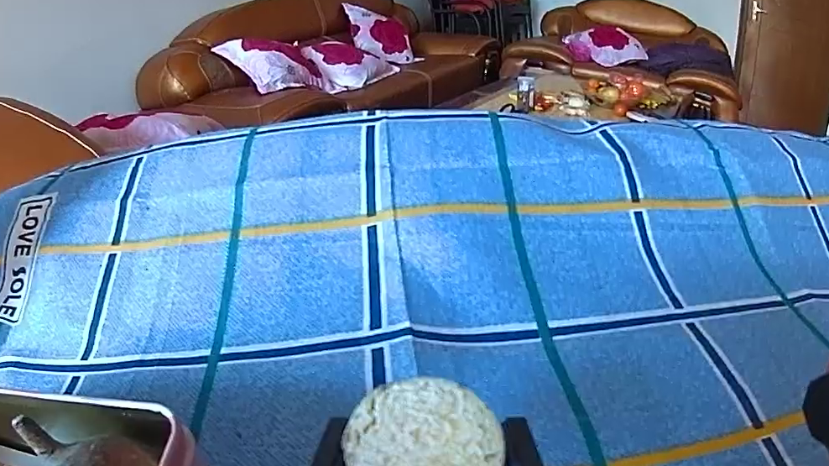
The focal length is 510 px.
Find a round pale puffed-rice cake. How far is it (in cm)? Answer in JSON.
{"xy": [424, 447], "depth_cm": 10.1}
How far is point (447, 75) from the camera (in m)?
2.63
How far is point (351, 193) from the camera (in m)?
0.28
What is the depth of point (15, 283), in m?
0.25
